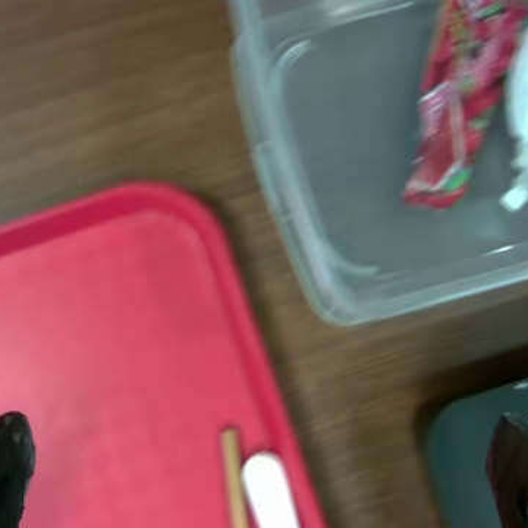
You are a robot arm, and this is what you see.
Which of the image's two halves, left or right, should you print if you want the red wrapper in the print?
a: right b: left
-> a
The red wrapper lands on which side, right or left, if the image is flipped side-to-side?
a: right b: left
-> b
